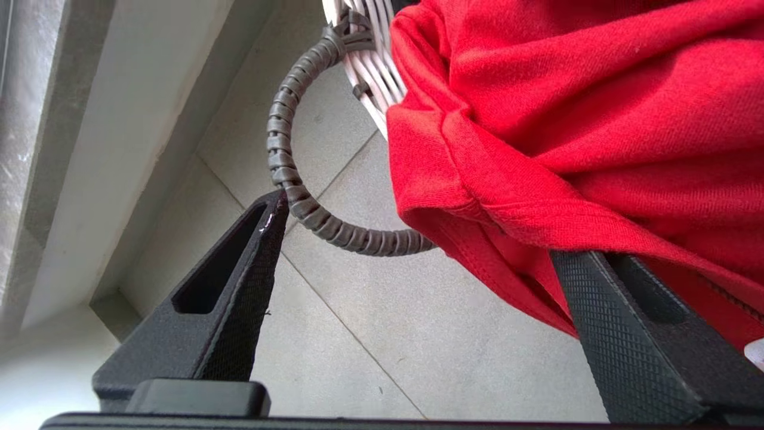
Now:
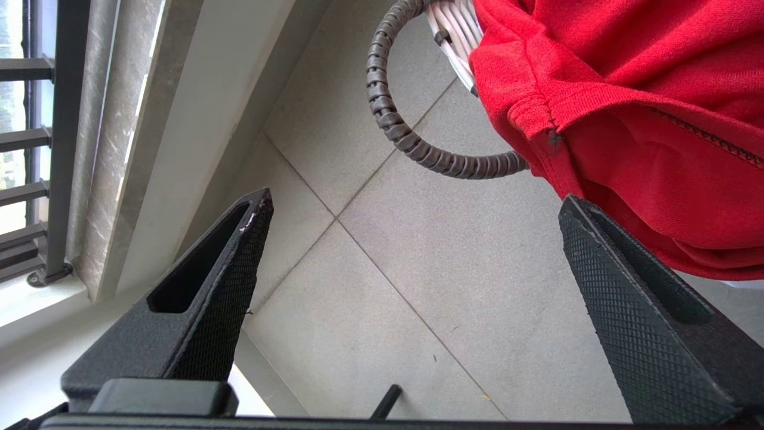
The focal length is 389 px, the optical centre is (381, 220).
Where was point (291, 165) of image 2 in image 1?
[228, 189]
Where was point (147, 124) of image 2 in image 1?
[49, 149]
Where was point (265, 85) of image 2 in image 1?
[196, 105]
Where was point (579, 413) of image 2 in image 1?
out of view
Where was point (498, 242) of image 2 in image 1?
[442, 274]
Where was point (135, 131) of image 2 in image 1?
[33, 156]
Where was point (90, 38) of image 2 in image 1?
out of view
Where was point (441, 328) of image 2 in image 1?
[386, 360]
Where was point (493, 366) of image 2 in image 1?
[440, 398]
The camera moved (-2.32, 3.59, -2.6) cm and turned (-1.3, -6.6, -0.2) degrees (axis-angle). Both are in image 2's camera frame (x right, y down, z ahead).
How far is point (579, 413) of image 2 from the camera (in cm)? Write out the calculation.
Match in image 1: out of view, so can't triangulate
Depth by eye ≈ 65.9 cm
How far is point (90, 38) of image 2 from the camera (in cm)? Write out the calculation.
Match in image 1: out of view, so can't triangulate
Depth by eye ≈ 48.8 cm
